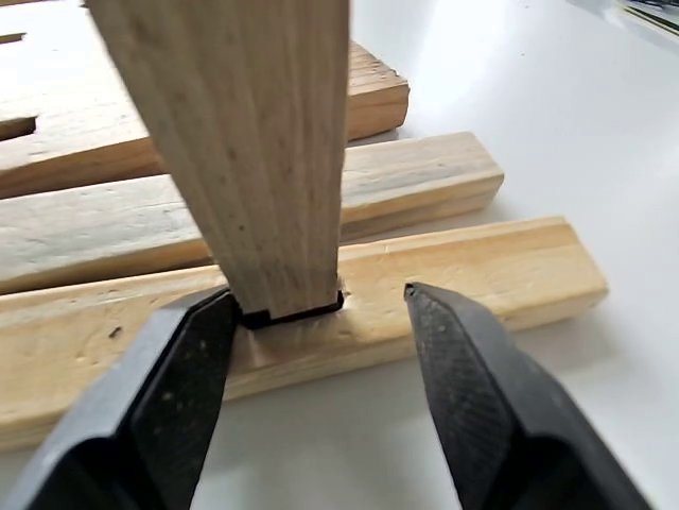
(1) Which one is farther, camera-wise: point (545, 261) or the short crossbar at pixel (243, 139)?
A. point (545, 261) B. the short crossbar at pixel (243, 139)
Solution: A
(2) Camera-to-point (64, 358) range?
A. 2.4 inches B. 3.5 inches
Solution: B
(3) Does the gap between the lens and point (329, 423) exceed 9.1 inches?
A. No B. Yes
Solution: A
(4) I want to know how far point (431, 387) is from the camera.
A. 1.0 inches B. 5.7 inches C. 3.2 inches D. 1.8 inches
Solution: C
(5) How far away from the viewer does point (499, 249) sit?
A. 4.9 inches B. 9.3 inches
Solution: A
(6) distance from camera to point (412, 272)?
A. 3.0 inches B. 4.6 inches C. 7.0 inches D. 10.7 inches
Solution: B
(7) How far back from the lens is point (473, 350)?
A. 2.5 inches B. 1.3 inches C. 0.7 inches D. 4.6 inches
Solution: A
(8) Work out how far the short crossbar at pixel (243, 139) is from point (431, 387).
A. 5.7 inches B. 2.8 inches
Solution: B
